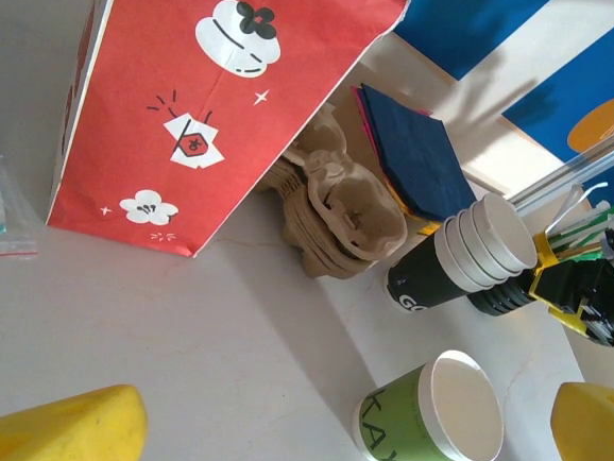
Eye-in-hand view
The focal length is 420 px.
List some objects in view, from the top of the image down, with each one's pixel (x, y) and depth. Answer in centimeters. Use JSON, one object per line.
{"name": "dark blue napkin", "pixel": [416, 155], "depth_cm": 58.1}
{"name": "clear plastic bag", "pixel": [17, 240], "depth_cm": 27.9}
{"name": "black paper cup", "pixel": [429, 275], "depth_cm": 45.1}

